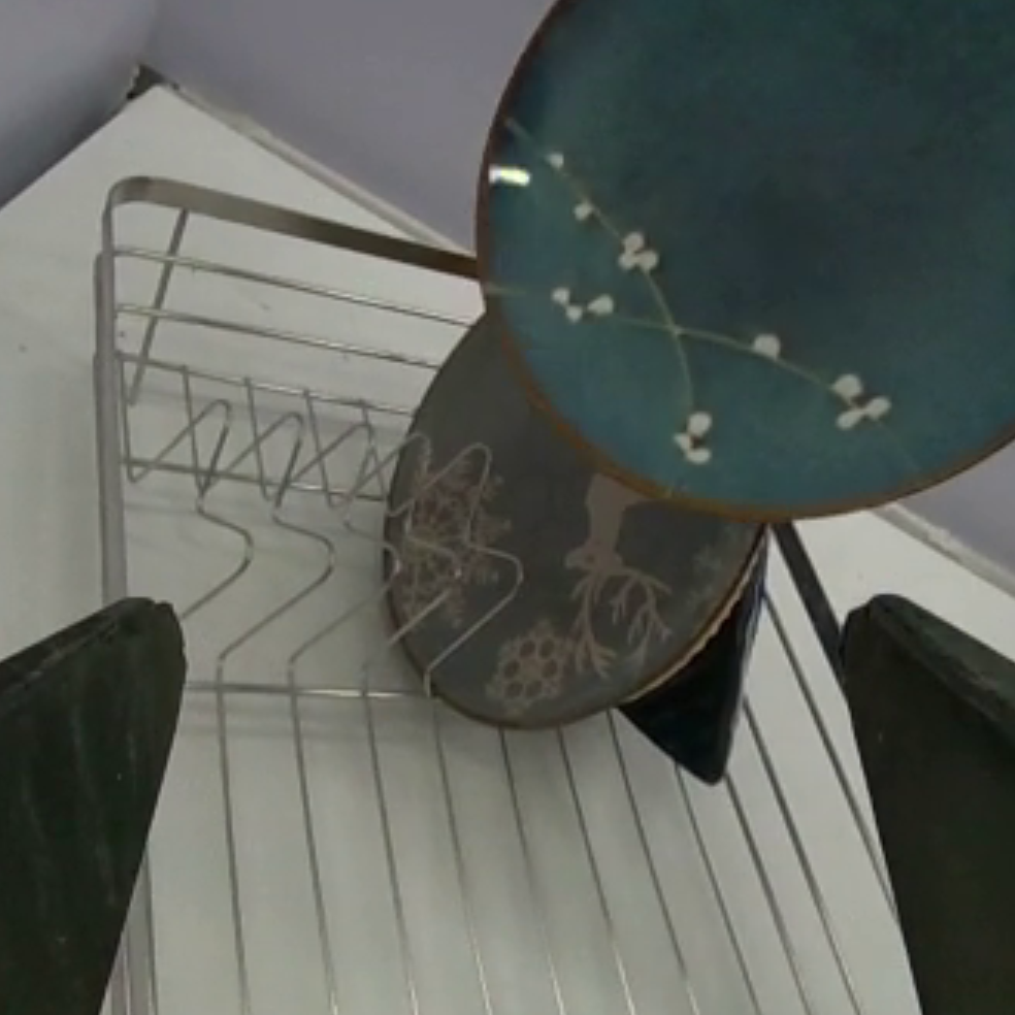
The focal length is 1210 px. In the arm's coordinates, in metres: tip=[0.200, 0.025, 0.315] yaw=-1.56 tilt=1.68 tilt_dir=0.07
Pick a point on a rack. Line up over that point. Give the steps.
Rack: pixel (450, 967)
Where the gripper would land: below the picture
Gap right in the picture ≈ 0.120 m
Gap up in the picture ≈ 0.104 m
Picture right, in the arm's axes = (cos(yaw), sin(yaw)) = (cos(-1.56), sin(-1.56)) = (0.011, -1.000)
Picture up, in the arm's axes = (-sin(yaw), cos(yaw)) = (1.000, 0.011)
Move = gap right × picture right + gap up × picture up = 0.120 × (0.011, -1.000) + 0.104 × (1.000, 0.011) = (0.105, -0.119) m
Goal = tip + move = (0.200, 0.025) + (0.105, -0.119) = (0.305, -0.094) m
Distance to move = √(0.105² + (-0.119)²) = 0.159 m
Lined up before the move (within 0.02 m)? 0.159 ≥ 0.02, so no
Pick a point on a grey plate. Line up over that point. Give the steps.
Grey plate: pixel (546, 589)
Where the gripper would land: below the picture
Gap right in the picture ≈ 0.118 m
Gap up in the picture ≈ 0.229 m
Picture right, in the arm's axes = (cos(yaw), sin(yaw)) = (cos(-1.56), sin(-1.56)) = (0.011, -1.000)
Picture up, in the arm's axes = (-sin(yaw), cos(yaw)) = (1.000, 0.011)
Move = gap right × picture right + gap up × picture up = 0.118 × (0.011, -1.000) + 0.229 × (1.000, 0.011) = (0.230, -0.115) m
Goal = tip + move = (0.200, 0.025) + (0.230, -0.115) = (0.430, -0.090) m
Distance to move = √(0.230² + (-0.115)²) = 0.257 m
Lined up before the move (within 0.02 m)? 0.257 ≥ 0.02, so no
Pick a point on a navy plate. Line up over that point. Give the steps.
Navy plate: pixel (787, 134)
Where the gripper would land: below the picture
Gap right in the picture ≈ 0.096 m
Gap up in the picture ≈ 0.244 m
Picture right, in the arm's axes = (cos(yaw), sin(yaw)) = (cos(-1.56), sin(-1.56)) = (0.011, -1.000)
Picture up, in the arm's axes = (-sin(yaw), cos(yaw)) = (1.000, 0.011)
Move = gap right × picture right + gap up × picture up = 0.096 × (0.011, -1.000) + 0.244 × (1.000, 0.011) = (0.245, -0.093) m
Goal = tip + move = (0.200, 0.025) + (0.245, -0.093) = (0.445, -0.068) m
Distance to move = √(0.245² + (-0.093)²) = 0.262 m
Lined up before the move (within 0.02 m)? 0.262 ≥ 0.02, so no
